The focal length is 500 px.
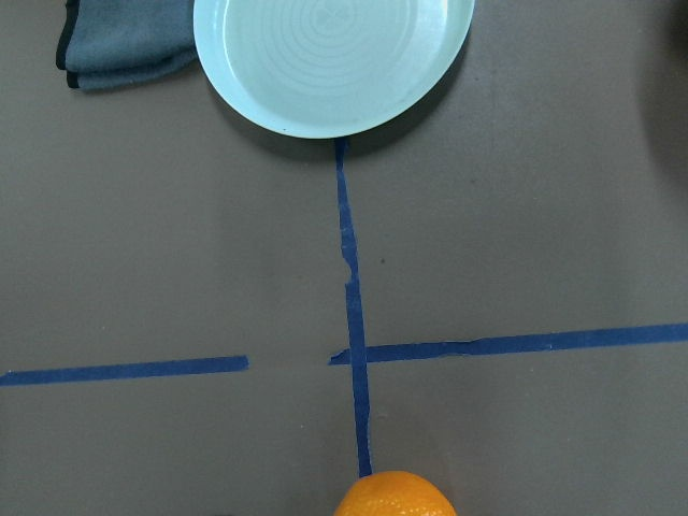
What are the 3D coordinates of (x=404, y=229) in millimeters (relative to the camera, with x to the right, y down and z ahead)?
(38, -17, 316)

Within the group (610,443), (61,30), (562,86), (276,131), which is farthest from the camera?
(61,30)

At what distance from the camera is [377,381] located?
1.013 ft

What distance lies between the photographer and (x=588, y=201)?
29.8 centimetres

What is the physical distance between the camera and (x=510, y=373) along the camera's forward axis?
295mm

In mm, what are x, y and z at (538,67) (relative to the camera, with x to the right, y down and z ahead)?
(121, -119, 313)

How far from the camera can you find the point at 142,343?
1.121ft

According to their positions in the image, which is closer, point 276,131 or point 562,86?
point 562,86

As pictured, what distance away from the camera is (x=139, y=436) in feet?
1.10

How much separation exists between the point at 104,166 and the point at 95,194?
0.071ft

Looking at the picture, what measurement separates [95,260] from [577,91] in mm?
343

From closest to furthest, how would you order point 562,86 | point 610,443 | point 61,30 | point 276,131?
point 610,443 < point 562,86 < point 276,131 < point 61,30

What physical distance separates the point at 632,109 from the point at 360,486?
10.73 inches

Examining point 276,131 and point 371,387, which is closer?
point 371,387

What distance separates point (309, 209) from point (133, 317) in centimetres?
14.4

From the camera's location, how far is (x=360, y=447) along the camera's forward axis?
30.6 cm

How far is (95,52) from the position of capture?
1.196 ft

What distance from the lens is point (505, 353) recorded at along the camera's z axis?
0.975 ft

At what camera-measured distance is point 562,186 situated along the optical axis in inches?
11.89

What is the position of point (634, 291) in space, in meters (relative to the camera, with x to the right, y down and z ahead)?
(0.168, 0.021, 0.288)

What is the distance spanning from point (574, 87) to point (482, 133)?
62 millimetres

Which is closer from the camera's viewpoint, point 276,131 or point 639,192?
point 639,192

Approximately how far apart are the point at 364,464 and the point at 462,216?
0.541 feet
